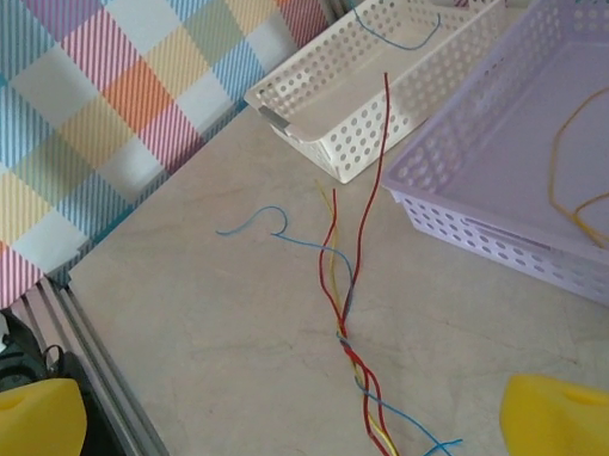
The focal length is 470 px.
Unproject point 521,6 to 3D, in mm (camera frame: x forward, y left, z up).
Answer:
(669, -306, 313)

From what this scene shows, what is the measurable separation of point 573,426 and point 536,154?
1.503ft

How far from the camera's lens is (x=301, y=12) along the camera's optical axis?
887 millimetres

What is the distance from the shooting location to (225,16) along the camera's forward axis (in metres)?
0.792

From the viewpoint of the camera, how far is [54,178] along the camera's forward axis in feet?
2.316

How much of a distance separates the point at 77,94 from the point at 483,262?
609mm

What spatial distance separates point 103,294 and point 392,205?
41.7 centimetres

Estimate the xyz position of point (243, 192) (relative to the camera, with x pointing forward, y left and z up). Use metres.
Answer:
(0.654, 0.086, 0.049)

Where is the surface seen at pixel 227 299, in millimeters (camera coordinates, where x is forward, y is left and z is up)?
(536, 89, -81)

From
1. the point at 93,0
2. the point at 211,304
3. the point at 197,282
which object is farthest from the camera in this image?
the point at 93,0

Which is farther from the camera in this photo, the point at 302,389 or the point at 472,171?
the point at 472,171

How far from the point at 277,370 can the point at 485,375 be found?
185 mm

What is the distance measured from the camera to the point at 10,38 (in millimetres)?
608

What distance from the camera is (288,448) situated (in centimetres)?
39.3

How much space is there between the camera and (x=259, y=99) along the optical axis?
2.182ft

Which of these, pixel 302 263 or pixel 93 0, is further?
pixel 93 0

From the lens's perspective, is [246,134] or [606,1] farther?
[246,134]

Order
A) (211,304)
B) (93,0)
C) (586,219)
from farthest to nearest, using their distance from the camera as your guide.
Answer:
(93,0)
(211,304)
(586,219)

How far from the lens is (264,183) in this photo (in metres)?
0.648

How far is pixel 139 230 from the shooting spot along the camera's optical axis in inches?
27.98

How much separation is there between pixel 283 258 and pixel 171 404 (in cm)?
19.5

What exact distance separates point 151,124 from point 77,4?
0.205 meters

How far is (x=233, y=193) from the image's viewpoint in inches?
26.17
